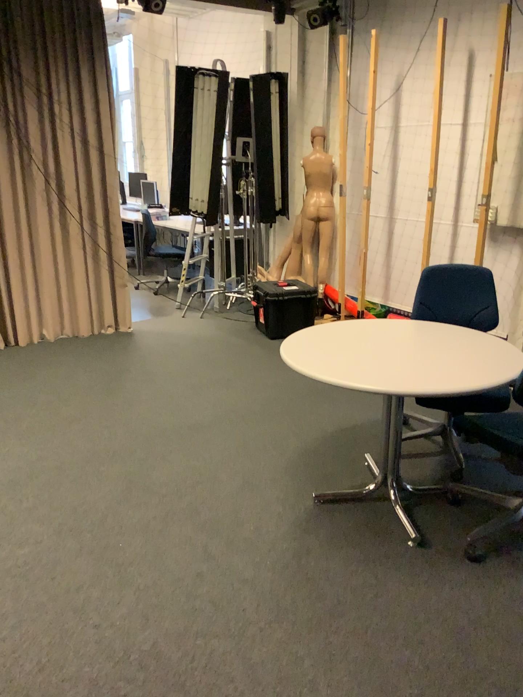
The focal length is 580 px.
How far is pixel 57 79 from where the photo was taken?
4.47 metres

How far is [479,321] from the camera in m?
3.04

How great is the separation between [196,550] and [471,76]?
3.85 m

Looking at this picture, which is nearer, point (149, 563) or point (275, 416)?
point (149, 563)

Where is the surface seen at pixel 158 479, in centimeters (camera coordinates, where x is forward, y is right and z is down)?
(282, -50, 67)

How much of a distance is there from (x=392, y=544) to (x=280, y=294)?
9.42 ft

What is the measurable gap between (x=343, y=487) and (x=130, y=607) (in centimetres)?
117

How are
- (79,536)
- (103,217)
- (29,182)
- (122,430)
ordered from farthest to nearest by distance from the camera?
(103,217)
(29,182)
(122,430)
(79,536)

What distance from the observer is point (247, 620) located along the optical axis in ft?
6.40

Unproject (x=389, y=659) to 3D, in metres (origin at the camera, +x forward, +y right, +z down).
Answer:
(1.80, 0.40, 0.99)

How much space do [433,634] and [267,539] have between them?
0.73 meters

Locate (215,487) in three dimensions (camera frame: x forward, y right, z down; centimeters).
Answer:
(276, -22, 70)

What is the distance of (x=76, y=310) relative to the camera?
4.97 meters

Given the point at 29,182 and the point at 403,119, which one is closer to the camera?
the point at 29,182

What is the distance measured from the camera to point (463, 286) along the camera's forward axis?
3072mm

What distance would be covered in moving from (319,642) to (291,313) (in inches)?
128

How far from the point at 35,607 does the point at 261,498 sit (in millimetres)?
1044

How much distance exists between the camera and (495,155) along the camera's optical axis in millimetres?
3957

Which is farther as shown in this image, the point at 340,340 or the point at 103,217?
the point at 103,217

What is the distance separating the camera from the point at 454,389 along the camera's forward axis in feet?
6.59

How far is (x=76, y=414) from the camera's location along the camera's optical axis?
351 centimetres

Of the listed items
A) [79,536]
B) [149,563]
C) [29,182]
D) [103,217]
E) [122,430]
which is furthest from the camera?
[103,217]

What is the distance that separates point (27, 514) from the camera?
2.52 metres
